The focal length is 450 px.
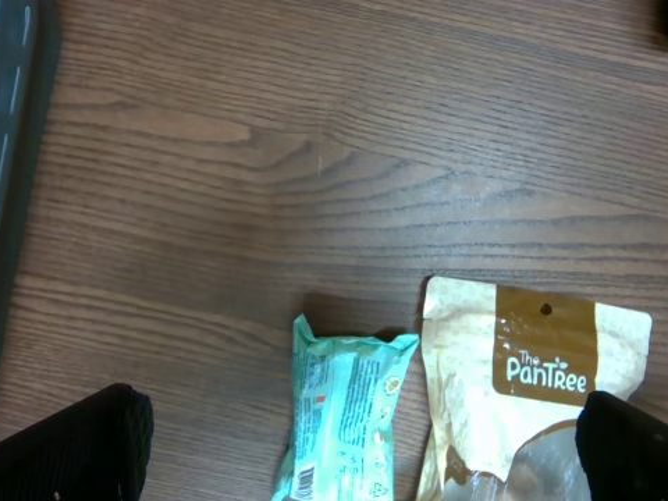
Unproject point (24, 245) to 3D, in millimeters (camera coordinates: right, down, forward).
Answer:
(-199, -3, 301)

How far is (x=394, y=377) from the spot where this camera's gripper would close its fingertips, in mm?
180

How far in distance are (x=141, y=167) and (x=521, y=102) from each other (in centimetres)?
24.7

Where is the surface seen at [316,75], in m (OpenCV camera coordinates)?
(-0.011, -0.111, 0.287)

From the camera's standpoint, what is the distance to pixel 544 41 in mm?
280

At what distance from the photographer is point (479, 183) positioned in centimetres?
28.7

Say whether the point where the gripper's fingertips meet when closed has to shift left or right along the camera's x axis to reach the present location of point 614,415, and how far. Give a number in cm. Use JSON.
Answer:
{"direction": "right", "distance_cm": 4.8}

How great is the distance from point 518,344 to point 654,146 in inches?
6.26

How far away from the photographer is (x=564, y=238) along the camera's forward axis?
28.7cm

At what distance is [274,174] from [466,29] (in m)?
0.153

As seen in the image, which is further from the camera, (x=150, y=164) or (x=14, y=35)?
(x=150, y=164)

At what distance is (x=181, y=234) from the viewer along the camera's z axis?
297mm

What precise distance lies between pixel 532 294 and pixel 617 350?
0.212 feet

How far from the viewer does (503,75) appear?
283 millimetres

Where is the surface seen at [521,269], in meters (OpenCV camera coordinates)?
(0.123, 0.012, 0.290)

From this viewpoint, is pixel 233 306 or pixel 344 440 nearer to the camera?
pixel 344 440

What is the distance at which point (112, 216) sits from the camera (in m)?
0.298

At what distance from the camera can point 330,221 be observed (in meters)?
0.292

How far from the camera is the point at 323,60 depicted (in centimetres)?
28.6

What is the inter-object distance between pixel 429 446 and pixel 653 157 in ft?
0.785

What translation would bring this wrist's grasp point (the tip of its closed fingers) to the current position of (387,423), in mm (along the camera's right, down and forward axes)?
(28, 73, 181)

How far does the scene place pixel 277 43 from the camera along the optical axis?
0.941 feet

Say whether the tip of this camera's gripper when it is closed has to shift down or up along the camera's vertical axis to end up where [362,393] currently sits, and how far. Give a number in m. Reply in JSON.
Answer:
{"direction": "down", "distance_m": 0.051}

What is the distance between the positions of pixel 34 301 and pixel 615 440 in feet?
1.092
